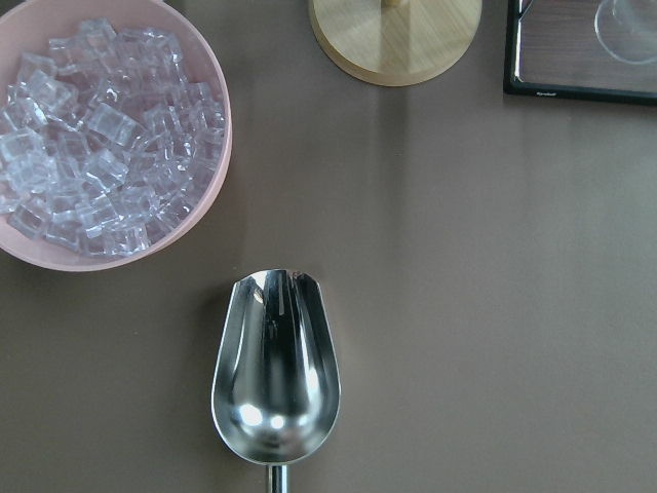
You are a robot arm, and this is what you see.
Operator: What's the depth of the steel scoop at pixel (275, 371) in this frame?
Robot: 14.5 inches.
Operator: depth of the point at (390, 102)
Robot: 16.3 inches.
Operator: Please report the distance between the lens and the point at (639, 36).
Robot: 16.0 inches.
Operator: Please report the distance between the lens and the point at (549, 385).
Robot: 15.3 inches.
